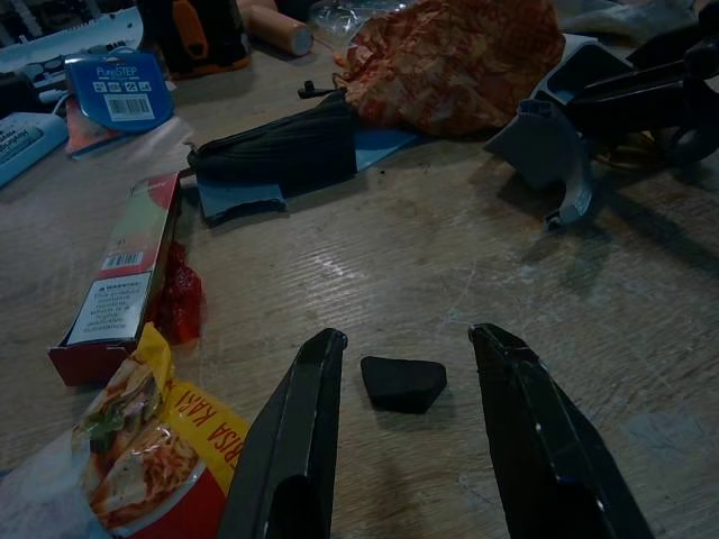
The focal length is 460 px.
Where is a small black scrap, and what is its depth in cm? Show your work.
Location: (406, 386)
Edge pixels: (365, 382), (443, 389)
Size in the image = sqrt((443 - 365)^2 + (389 - 382)^2) = 78 px
Physical size ≈ 3.0 cm
Distance from the camera = focal length * physical size / size in the image = 460 * 3.0 / 78 = 17.7 cm
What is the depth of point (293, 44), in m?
0.431
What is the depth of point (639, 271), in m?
0.208
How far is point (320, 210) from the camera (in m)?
0.272
